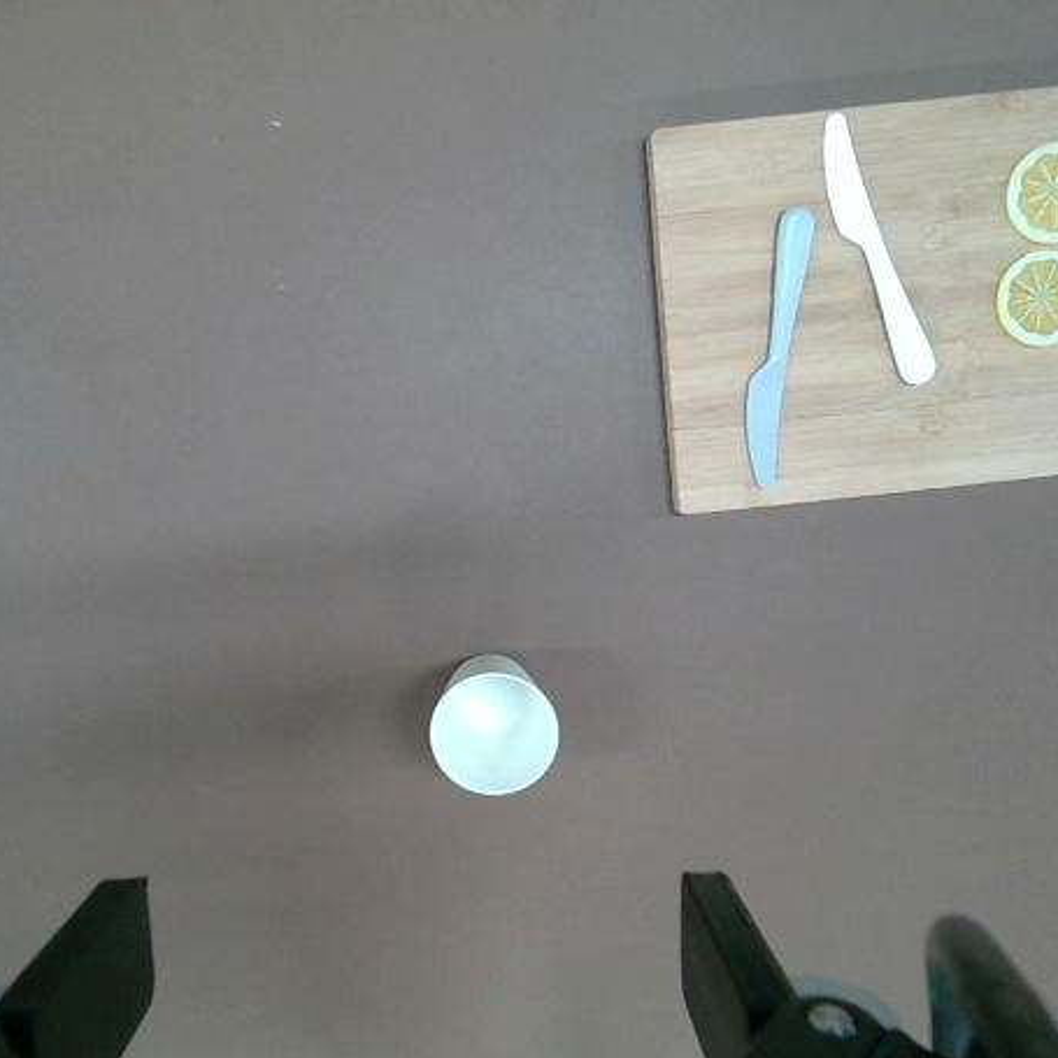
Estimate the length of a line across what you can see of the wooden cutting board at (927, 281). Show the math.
Actual span: about 24.2 cm
Opposite edges: (908, 103), (949, 487)
Apparent span = sqrt((949 - 908)^2 + (487 - 103)^2) = 386 px
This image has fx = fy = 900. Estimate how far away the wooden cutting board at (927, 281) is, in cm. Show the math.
Distance = focal length * actual span / apparent span = 900 * 24.2 / 386 = 56.4 cm
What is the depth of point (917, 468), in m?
0.586
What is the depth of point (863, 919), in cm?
65.0
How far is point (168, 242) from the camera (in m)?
0.566
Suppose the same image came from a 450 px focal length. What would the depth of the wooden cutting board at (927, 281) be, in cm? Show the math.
Distance = focal length * actual span / apparent span = 450 * 24.2 / 386 = 28.2 cm
